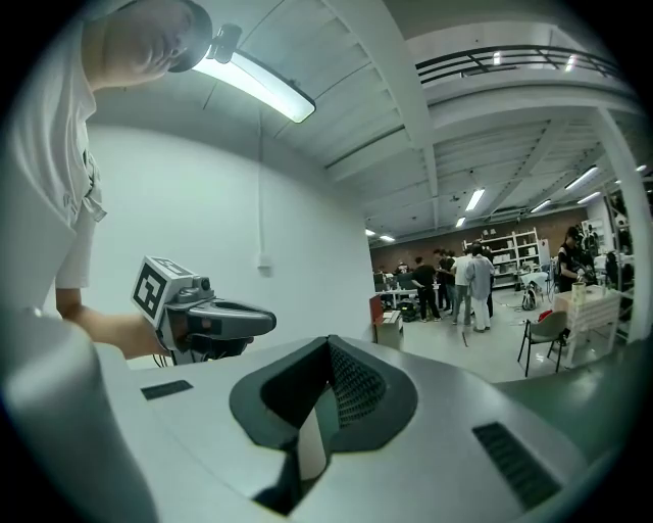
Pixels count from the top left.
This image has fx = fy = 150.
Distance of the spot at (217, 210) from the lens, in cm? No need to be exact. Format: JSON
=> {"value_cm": 105}
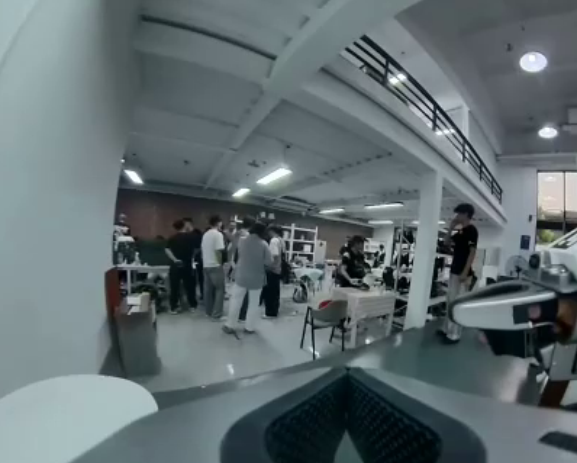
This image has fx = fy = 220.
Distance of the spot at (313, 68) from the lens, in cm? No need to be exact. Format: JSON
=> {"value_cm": 163}
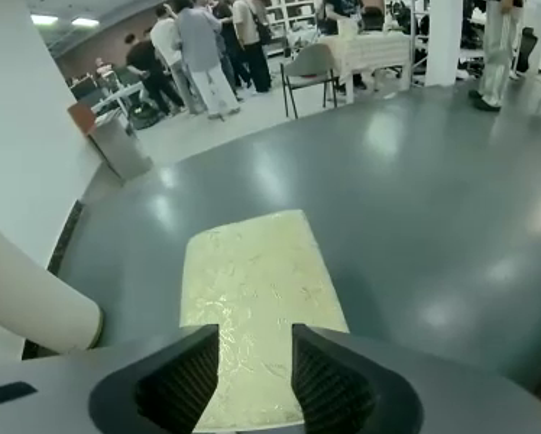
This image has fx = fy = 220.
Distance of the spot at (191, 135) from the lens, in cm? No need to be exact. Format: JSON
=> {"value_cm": 281}
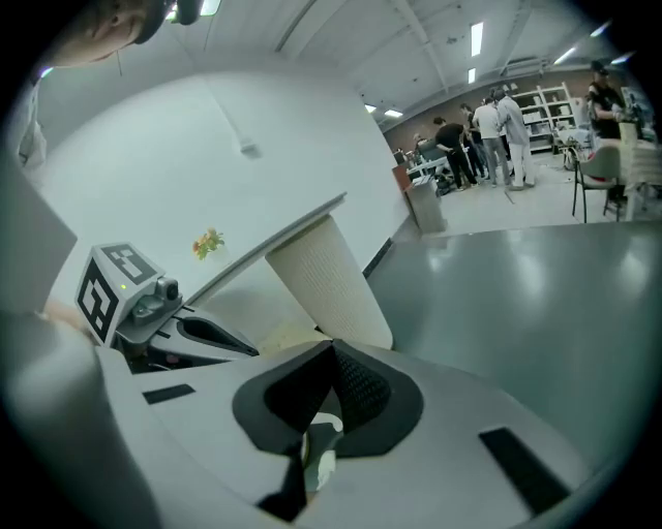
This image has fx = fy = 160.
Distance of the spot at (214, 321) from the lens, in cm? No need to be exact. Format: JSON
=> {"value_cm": 16}
